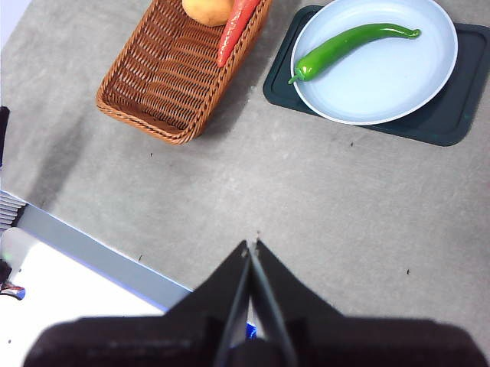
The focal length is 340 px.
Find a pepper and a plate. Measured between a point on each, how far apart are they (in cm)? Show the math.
Pepper: pixel (335, 47), depth: about 44.7 cm
Plate: pixel (390, 76), depth: about 44.2 cm
Difference across the image: about 7.9 cm
Depth difference = 44.7 - 44.2 = 0.5 cm
Total distance = sqrt(difference across the image^2 + depth difference^2) = sqrt(7.9^2 + 0.5^2) = 7.9 cm
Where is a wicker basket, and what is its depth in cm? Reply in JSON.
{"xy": [164, 84], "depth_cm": 55.7}
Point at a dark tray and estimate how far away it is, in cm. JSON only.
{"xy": [441, 124], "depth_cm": 41.0}
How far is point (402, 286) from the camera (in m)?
0.377
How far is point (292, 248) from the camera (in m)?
0.427
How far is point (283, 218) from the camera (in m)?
0.442
